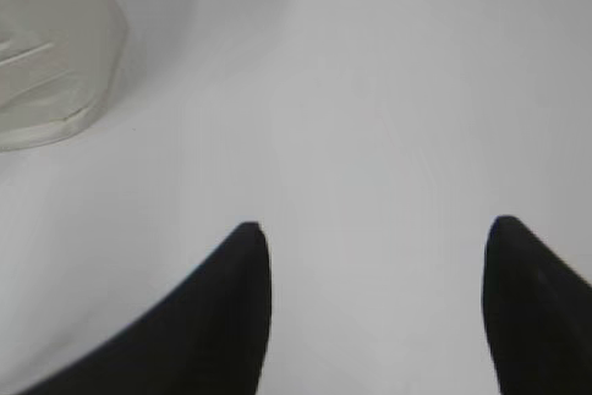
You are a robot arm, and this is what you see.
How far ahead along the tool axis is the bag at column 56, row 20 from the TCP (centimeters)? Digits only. 30.0
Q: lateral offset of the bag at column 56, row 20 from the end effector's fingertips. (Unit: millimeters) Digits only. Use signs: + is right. -204
